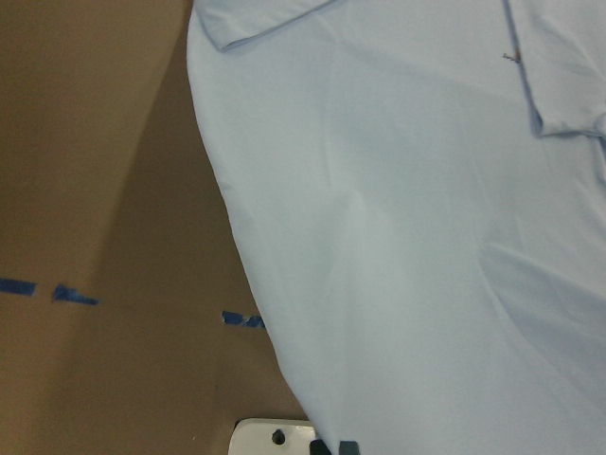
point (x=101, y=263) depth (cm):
35.5
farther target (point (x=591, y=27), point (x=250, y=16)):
point (x=591, y=27)
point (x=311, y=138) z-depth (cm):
41.6
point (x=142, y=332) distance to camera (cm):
36.1
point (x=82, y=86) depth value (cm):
35.7
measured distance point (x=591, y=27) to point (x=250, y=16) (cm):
42.8
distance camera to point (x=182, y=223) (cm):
37.6
